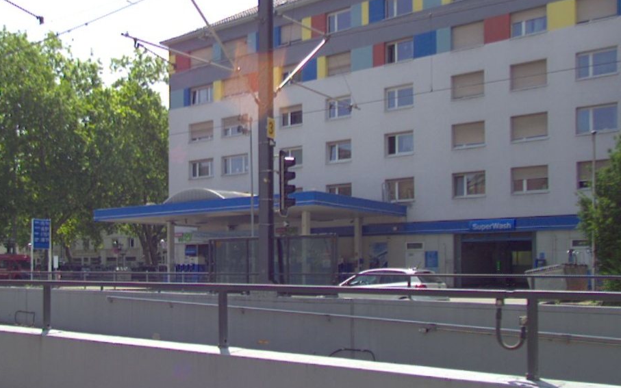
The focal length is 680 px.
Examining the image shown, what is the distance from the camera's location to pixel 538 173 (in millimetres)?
40376

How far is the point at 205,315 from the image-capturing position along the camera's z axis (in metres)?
14.6

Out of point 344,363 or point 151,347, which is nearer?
point 344,363

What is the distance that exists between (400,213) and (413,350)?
3099 centimetres

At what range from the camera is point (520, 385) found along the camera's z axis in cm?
1135

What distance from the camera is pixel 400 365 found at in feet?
40.3

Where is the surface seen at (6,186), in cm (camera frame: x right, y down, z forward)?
(-2518, -79, 5358)

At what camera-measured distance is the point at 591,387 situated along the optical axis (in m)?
10.9

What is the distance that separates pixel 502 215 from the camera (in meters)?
40.8

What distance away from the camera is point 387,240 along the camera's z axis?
145 feet

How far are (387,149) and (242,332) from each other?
32113 mm

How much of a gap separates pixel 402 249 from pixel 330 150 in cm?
826

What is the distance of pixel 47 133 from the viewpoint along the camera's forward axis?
5099 cm

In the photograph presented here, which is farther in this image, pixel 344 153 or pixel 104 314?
pixel 344 153

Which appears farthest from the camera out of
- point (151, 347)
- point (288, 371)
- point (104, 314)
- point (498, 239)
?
point (498, 239)

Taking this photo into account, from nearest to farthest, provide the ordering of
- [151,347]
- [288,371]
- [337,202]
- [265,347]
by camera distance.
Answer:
[288,371] → [265,347] → [151,347] → [337,202]

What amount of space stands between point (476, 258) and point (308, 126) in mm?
13551

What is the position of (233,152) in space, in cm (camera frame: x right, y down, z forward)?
(-570, -295, 5054)

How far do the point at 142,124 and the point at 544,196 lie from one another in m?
36.9

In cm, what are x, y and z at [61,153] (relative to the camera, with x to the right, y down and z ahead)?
(-2065, -345, 5475)

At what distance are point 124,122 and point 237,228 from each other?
51.2ft

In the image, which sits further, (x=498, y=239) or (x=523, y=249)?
(x=523, y=249)

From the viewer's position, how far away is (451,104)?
42.8m
